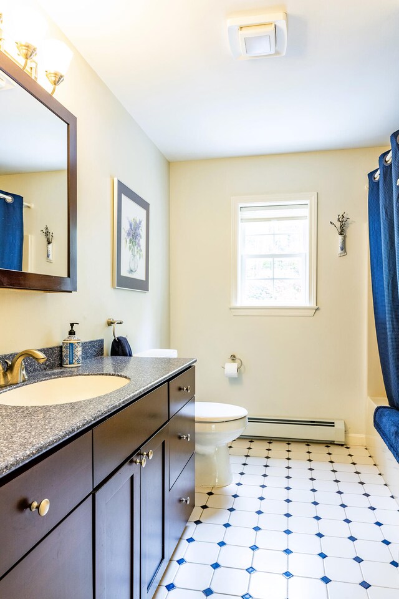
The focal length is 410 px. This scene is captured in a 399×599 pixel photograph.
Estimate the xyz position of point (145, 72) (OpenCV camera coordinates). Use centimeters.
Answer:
(-28, -120, 217)

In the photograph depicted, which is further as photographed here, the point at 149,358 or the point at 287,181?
the point at 287,181

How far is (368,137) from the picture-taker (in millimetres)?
3020

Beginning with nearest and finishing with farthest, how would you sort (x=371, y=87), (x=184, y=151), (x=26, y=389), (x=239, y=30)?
(x=26, y=389), (x=239, y=30), (x=371, y=87), (x=184, y=151)

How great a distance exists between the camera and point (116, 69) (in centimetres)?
215

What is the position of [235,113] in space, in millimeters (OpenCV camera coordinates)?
(231, -1193, 2650)

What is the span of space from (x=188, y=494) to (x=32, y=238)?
1411 millimetres

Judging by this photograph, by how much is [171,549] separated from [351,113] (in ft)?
8.71

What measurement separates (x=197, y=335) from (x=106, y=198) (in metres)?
1.59

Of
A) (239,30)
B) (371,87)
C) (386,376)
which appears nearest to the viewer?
(239,30)

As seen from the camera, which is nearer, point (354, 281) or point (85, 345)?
point (85, 345)

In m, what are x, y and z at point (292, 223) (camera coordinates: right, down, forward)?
(0.78, -0.64, 3.46)

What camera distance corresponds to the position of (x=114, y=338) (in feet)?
7.60

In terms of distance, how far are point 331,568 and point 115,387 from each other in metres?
1.21

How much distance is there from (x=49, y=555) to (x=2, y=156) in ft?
3.86

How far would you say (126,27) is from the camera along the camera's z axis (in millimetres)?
1830

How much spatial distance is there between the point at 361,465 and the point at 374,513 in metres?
0.67

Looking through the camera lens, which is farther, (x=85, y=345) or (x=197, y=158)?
(x=197, y=158)

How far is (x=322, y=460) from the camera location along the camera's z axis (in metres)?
2.93

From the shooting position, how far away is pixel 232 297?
3.45 meters

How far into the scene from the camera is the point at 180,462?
1.84 m

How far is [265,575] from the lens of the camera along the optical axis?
5.54 feet

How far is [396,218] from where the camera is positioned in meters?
2.31
